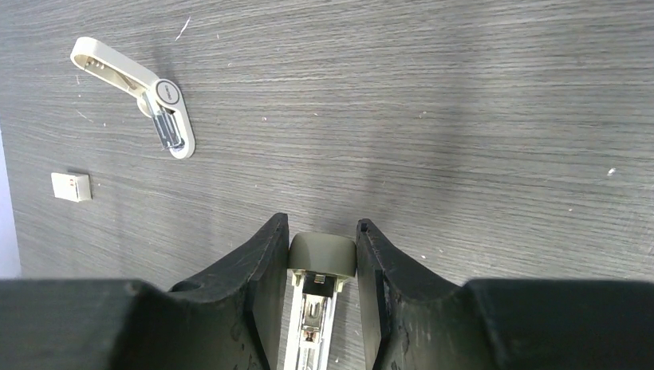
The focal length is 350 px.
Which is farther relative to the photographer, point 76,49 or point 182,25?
point 182,25

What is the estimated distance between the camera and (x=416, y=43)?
194 mm

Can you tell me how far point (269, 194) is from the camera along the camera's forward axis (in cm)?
26.7

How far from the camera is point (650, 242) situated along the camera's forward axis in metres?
0.155

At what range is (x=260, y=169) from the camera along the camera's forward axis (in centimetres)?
26.8

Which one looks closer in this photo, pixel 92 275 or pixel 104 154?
pixel 104 154

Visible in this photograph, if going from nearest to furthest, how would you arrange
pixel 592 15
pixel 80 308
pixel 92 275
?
pixel 80 308 → pixel 592 15 → pixel 92 275

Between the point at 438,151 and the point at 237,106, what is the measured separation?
6.22 inches

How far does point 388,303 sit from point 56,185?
48.5cm

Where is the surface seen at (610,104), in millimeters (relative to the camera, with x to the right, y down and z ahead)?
(130, -37, 155)

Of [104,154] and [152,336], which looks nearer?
[152,336]

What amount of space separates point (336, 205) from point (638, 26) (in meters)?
0.177

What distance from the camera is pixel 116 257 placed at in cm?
40.1

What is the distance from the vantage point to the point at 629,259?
0.524ft

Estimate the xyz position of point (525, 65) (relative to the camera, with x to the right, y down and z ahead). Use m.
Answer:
(0.099, -0.059, 0.169)

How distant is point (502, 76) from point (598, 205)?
0.078 metres

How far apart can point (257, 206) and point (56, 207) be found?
0.360 m

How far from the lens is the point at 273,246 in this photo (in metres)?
0.106

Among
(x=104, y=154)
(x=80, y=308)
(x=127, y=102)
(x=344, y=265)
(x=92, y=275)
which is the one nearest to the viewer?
(x=80, y=308)

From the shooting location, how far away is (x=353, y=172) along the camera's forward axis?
8.94 inches

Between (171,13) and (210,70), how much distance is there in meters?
0.067

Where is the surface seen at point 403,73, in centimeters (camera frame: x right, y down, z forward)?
(4.5, -6.5, 20.0)

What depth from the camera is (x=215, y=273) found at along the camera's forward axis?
85 millimetres
